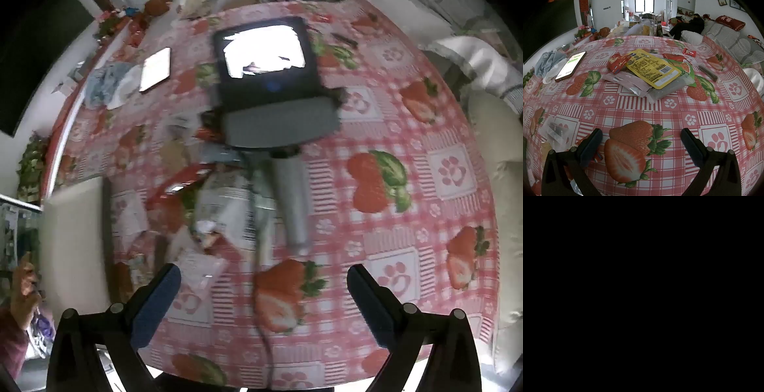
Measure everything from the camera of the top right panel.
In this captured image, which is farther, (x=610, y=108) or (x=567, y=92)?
(x=567, y=92)

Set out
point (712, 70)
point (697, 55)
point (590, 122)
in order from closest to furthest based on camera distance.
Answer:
1. point (590, 122)
2. point (712, 70)
3. point (697, 55)

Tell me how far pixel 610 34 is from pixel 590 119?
2.899 ft

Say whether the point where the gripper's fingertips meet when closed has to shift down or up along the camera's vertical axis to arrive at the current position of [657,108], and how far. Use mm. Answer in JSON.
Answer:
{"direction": "up", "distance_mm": 26}

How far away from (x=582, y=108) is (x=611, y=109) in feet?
0.18

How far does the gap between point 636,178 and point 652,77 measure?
0.511ft

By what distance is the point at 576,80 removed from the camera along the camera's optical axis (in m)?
0.18

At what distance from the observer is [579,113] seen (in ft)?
0.43

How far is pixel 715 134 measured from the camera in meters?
0.11

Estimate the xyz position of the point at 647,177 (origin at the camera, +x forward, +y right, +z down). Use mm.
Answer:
(82, 7, 87)

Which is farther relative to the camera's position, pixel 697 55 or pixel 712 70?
pixel 697 55

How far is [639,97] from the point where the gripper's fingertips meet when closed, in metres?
0.05

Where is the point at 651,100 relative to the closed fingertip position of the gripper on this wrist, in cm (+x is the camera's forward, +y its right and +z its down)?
(0.8, 1.5, -3.8)

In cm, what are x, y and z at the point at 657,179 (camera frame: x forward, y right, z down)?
(8.0, 1.9, 9.0)

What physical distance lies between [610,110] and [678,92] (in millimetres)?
121

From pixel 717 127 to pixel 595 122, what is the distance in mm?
199

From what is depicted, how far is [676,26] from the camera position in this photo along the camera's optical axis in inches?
55.04

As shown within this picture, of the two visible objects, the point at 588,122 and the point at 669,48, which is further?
the point at 669,48

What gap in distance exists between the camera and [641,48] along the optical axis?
0.891 feet

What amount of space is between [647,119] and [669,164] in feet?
0.22

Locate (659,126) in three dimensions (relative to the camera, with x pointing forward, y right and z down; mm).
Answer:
(122, 24, 32)

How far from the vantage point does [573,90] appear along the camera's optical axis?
0.16 meters

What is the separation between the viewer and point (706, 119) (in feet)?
0.41

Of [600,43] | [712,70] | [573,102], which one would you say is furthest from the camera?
[600,43]

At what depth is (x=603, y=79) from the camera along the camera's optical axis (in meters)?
0.18

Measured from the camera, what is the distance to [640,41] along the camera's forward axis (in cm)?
31.8

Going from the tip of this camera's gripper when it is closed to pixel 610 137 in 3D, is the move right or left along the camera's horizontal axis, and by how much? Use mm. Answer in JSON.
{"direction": "left", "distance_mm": 40}
